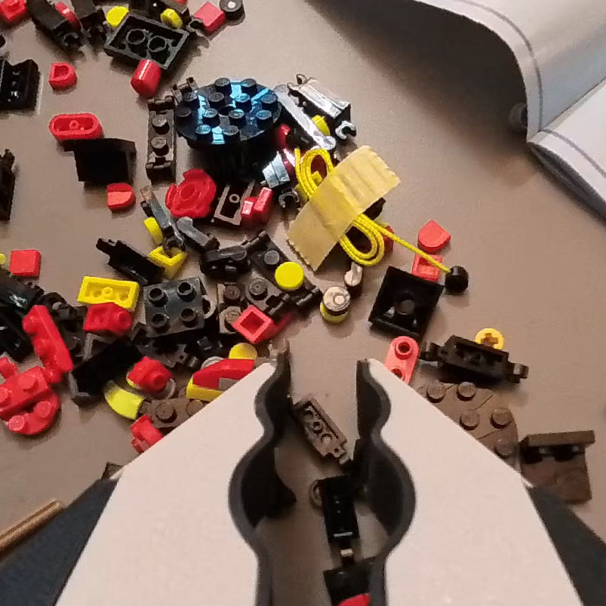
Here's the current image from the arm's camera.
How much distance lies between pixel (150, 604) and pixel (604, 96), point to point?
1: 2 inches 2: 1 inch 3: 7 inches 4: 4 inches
3
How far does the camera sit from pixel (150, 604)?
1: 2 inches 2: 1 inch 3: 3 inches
3
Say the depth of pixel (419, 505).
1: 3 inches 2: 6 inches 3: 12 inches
1
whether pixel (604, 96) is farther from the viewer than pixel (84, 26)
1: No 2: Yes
1
